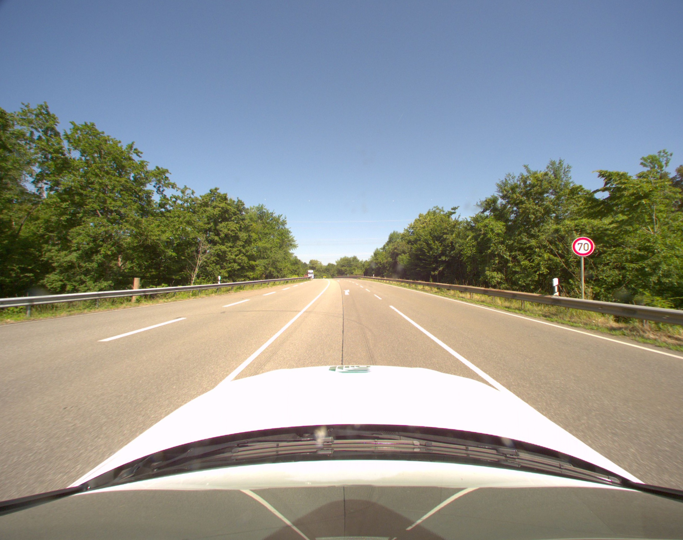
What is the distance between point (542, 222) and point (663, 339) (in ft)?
47.9

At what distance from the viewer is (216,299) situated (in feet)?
49.8

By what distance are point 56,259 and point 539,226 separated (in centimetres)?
3575

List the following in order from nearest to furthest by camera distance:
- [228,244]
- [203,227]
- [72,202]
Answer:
[72,202]
[203,227]
[228,244]

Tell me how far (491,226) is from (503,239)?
1.20 meters

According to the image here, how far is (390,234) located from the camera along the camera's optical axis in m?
62.1

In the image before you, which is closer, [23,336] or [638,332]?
[638,332]

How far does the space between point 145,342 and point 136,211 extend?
78.5 feet

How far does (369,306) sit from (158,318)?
787 centimetres

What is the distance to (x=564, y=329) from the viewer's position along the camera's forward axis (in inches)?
250

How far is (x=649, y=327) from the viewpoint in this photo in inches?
235

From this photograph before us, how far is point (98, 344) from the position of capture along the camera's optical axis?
558 cm

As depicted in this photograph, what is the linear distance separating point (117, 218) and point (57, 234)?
13.9 feet

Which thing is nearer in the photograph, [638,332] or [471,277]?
[638,332]

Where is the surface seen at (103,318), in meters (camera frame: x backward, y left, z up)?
(-8.71, 8.27, -1.70)

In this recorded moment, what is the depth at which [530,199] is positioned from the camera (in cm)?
1697

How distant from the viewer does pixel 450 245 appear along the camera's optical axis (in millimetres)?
27441

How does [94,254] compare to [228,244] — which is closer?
[94,254]

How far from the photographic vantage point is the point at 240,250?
1444 inches

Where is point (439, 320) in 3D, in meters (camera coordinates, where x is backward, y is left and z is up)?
(-7.81, -2.87, -1.57)

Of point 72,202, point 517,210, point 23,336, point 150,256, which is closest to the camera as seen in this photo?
point 23,336

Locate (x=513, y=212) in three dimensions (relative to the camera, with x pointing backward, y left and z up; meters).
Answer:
(-20.20, -13.24, 4.39)

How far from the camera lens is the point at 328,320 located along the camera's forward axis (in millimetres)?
7853
